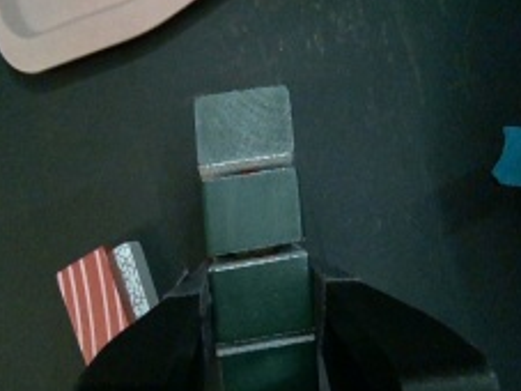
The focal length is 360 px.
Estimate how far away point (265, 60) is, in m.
0.17
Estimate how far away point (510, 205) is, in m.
0.17
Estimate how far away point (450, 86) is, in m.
0.17
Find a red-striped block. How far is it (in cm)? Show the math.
Position in the image: (95, 304)
Edge pixels: (69, 315), (120, 294)
Size in pixels = √((120 − 69)² + (315 − 294)²) = 55 px
Actual size ≈ 2.2 cm
Depth = focal length × actual size / size in pixels = 360 × 2.2 / 55 = 14.4 cm
